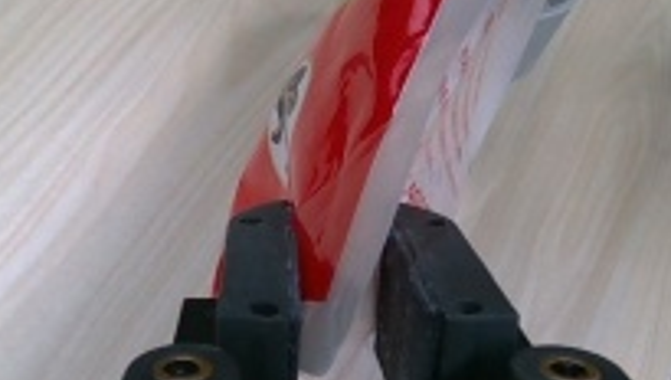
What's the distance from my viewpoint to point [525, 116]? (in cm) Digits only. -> 38.3
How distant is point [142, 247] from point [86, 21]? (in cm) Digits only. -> 12.7
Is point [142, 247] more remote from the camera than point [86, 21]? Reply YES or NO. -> NO
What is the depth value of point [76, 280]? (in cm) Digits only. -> 27.3
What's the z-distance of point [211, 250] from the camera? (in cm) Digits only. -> 29.5
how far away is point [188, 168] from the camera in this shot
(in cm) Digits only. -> 31.4
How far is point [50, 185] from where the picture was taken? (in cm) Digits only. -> 29.3
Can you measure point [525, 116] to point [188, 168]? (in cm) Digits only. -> 18.0
